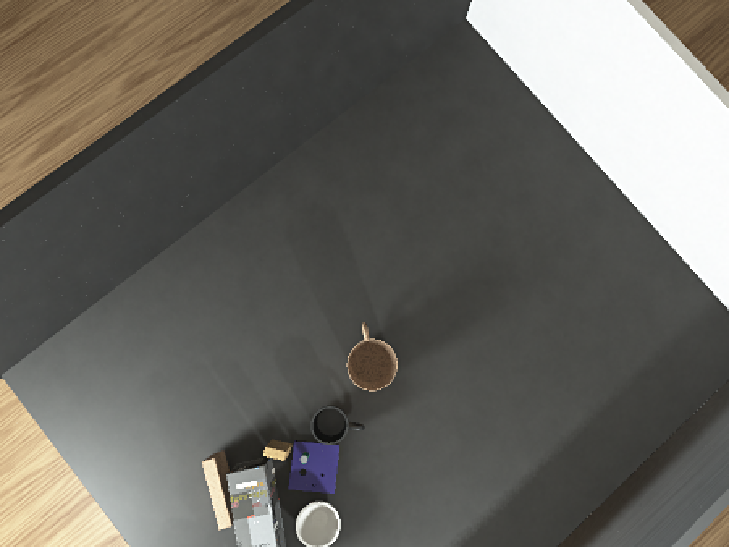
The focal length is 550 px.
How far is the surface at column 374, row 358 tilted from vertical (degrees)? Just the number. 90
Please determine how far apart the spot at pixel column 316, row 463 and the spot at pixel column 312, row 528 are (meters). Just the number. 0.124
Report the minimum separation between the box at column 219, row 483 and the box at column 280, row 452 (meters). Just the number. 0.088
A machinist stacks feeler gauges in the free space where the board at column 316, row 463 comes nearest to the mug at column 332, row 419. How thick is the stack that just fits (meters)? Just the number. 0.012
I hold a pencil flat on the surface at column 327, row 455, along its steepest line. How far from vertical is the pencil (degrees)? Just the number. 90
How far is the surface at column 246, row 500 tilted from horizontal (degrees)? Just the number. 0
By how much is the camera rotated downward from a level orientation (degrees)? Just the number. 83
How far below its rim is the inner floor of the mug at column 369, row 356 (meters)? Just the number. 0.101
